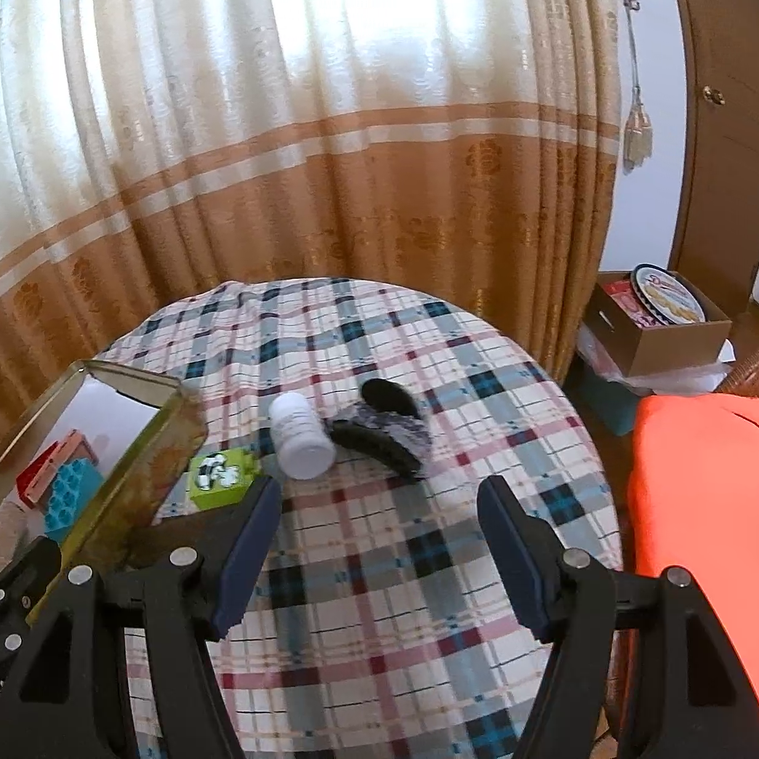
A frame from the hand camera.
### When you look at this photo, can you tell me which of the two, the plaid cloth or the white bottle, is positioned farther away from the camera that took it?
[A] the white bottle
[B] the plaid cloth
A

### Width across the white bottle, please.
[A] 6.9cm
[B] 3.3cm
B

